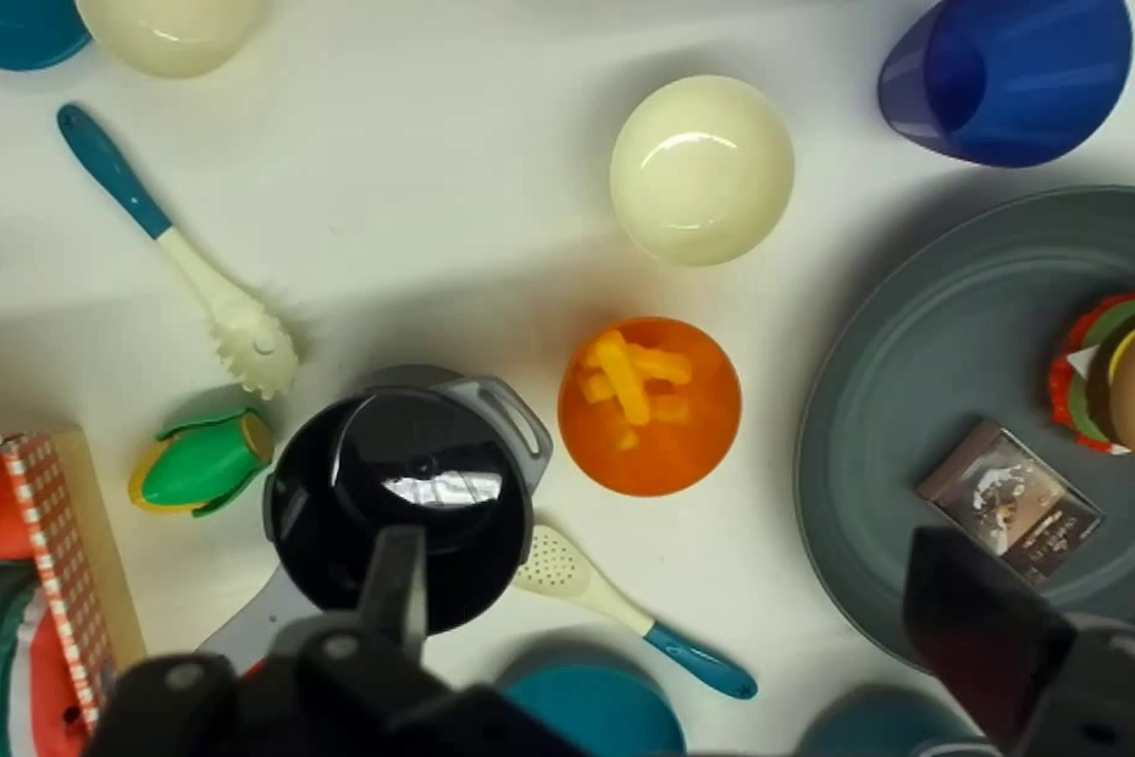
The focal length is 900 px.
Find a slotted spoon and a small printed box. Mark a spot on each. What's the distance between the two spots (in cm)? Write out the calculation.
Slotted spoon: pixel (618, 607), depth: about 48.5 cm
Small printed box: pixel (1016, 502), depth: about 44.5 cm
Offset in the image plane: about 20.0 cm
Depth offset = 48.5 - 44.5 = 4.0 cm
Straight-line distance = sqrt(offset in the image plane^2 + depth offset^2) = sqrt(20.0^2 + 4.0^2) = 20.4 cm
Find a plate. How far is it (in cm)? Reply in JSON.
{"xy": [874, 403], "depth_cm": 45.0}
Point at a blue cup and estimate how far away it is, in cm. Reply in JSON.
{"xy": [1033, 87], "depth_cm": 35.2}
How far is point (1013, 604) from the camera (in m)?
0.127
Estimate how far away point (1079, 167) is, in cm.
42.1
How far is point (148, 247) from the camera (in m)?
0.440
